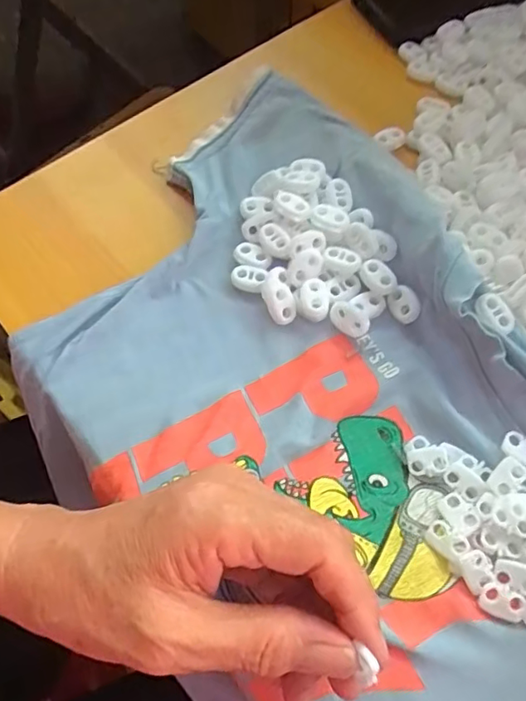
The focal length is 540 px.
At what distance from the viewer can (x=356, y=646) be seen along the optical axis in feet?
0.595

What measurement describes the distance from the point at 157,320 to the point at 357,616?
180 mm

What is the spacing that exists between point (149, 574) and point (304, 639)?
0.185 ft

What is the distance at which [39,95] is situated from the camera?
1.053m

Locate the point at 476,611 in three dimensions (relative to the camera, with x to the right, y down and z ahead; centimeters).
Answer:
(9.2, 11.2, 23.3)

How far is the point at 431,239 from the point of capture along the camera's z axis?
276mm

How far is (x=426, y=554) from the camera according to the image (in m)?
0.242

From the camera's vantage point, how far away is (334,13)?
40.7 centimetres

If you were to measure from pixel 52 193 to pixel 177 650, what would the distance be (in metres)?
0.283

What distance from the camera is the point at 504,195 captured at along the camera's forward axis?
0.307 meters

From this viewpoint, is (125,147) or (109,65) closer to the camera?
(125,147)

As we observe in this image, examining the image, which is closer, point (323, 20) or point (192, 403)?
point (192, 403)

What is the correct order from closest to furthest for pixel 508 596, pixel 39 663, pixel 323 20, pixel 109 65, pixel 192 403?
pixel 508 596
pixel 192 403
pixel 39 663
pixel 323 20
pixel 109 65

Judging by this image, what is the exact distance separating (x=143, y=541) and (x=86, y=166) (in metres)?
0.261

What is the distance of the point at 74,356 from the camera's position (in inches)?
11.38

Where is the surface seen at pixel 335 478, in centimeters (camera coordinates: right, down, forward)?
(3.5, 6.1, 26.0)

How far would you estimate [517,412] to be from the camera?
0.838 feet

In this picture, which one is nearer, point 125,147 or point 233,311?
point 233,311

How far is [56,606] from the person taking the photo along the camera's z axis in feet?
0.621

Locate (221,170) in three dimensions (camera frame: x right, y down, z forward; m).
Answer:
(-0.026, -0.112, 0.338)

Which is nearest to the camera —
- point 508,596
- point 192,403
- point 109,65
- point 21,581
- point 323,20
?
point 21,581

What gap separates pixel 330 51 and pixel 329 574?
1.229 ft

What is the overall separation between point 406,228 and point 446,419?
105mm
